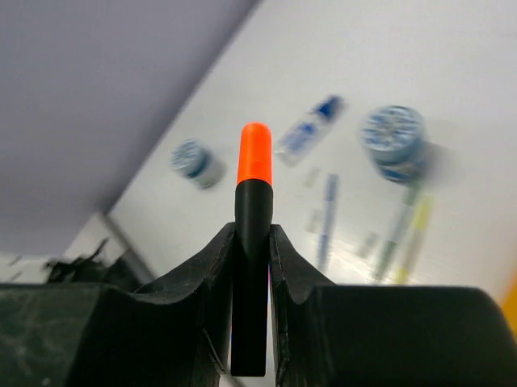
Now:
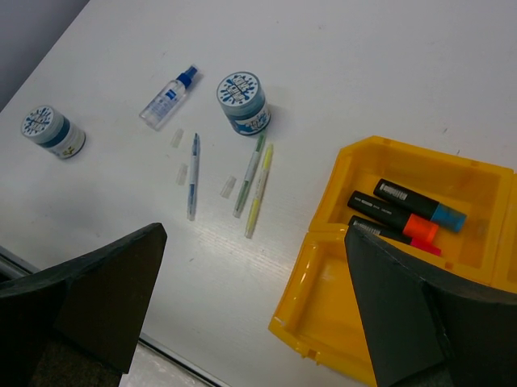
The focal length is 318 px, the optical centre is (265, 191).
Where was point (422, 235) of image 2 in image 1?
out of view
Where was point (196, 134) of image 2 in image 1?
[333, 175]
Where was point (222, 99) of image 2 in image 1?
[368, 140]
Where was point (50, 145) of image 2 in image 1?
[192, 176]
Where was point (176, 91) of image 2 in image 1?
[315, 124]
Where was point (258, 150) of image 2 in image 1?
[409, 203]
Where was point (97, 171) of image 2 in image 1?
[230, 204]
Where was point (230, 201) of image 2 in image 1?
[368, 261]
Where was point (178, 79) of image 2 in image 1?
[320, 110]
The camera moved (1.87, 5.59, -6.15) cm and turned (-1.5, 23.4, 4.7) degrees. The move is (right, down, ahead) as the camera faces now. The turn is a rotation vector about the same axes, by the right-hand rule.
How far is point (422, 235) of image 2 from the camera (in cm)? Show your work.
In image 1: out of view, so can't triangulate
Depth by eye ~ 36.0 cm
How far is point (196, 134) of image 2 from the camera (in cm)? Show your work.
In image 1: (333, 175)
Lens distortion: small
Without the rotation = (333, 175) rotated by (1.5, -23.4, -4.7) degrees = (200, 166)
Shift in y = 166 - 134 = 32 px
Pixels from centre = 166 - 191 = -25 px
Depth = (focal length * move down - pixels from centre * move ahead) / shift = (318 * 5.59 - (-25) * (-6.15)) / 32 = (1777.62 - 153.75) / 32 = 1623.87 / 32 = 50.7 cm
